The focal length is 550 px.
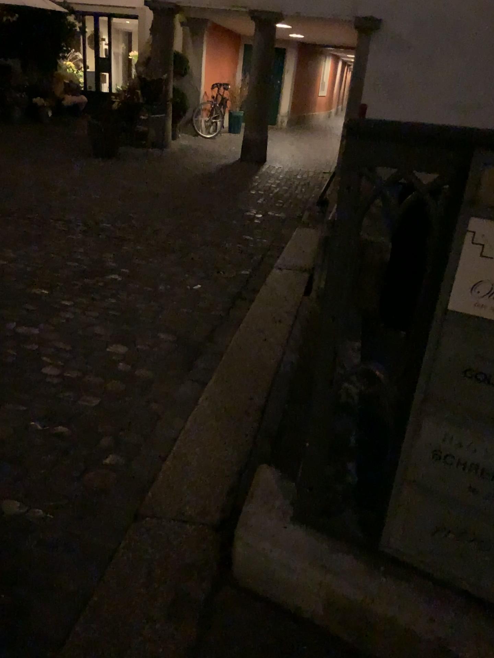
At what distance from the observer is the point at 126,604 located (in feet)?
4.63

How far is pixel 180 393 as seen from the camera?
2477 millimetres

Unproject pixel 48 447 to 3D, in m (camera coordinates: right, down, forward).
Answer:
(-0.74, 0.47, 2.04)

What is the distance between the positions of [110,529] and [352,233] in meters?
1.19

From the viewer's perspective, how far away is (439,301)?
3.45 ft

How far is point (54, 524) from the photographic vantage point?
1.70 meters

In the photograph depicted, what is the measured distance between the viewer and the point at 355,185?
3.73 ft

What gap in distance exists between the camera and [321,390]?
1299 millimetres

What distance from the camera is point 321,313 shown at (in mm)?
1263

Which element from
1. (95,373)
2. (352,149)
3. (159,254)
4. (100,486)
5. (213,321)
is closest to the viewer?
(352,149)

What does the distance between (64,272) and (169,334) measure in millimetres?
1131

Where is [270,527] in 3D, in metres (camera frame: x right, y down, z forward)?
(0.06, 0.54, 1.42)

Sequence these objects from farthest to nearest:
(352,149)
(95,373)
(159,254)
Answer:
1. (159,254)
2. (95,373)
3. (352,149)

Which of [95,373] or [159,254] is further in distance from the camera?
[159,254]

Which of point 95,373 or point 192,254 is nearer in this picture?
point 95,373

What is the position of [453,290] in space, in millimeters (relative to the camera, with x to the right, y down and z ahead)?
(389, -59, 1026)

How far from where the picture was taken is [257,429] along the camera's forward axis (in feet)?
7.13

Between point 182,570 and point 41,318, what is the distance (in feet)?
6.29

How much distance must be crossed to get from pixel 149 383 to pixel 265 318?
946 millimetres

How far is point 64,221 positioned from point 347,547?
4.17m

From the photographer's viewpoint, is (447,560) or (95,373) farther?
(95,373)

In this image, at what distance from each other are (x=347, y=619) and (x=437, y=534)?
33cm

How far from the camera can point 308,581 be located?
1.34 metres
